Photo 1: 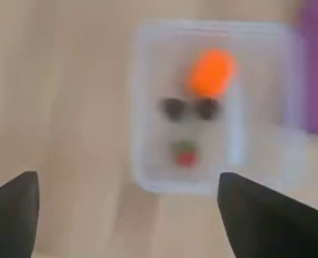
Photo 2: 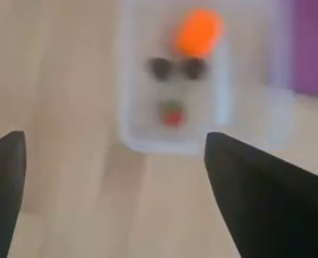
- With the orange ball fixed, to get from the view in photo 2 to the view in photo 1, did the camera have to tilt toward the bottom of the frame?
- no
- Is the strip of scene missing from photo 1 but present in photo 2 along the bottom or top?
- bottom
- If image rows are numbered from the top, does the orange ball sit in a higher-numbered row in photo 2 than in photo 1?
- no
